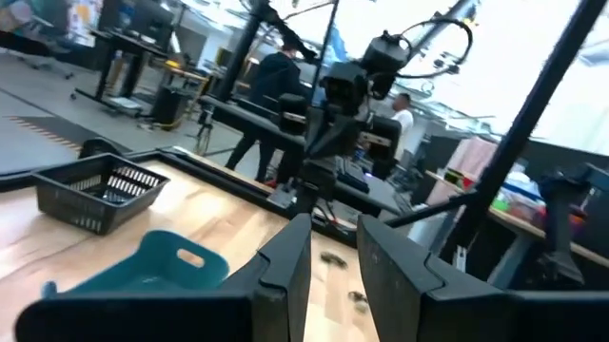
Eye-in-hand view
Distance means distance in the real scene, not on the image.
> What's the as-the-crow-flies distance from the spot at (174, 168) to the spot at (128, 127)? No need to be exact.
353 cm.
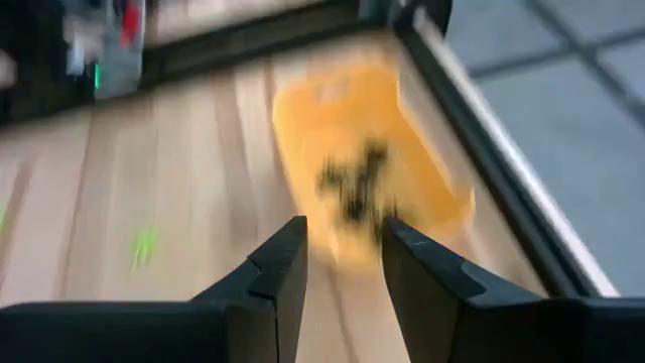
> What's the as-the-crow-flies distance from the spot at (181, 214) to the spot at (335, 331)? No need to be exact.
16 cm.
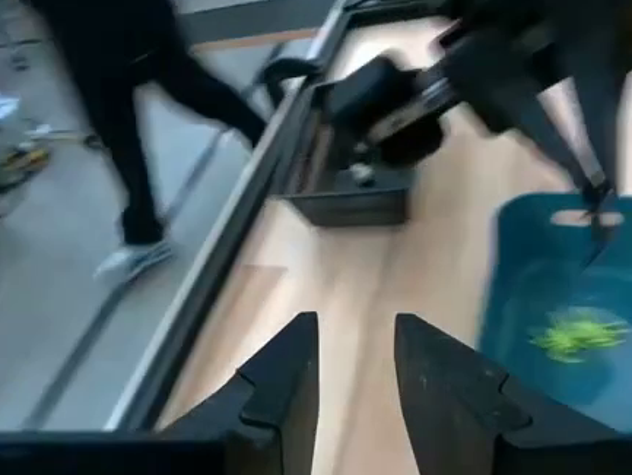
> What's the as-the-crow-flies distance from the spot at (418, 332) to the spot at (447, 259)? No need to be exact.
27 cm.
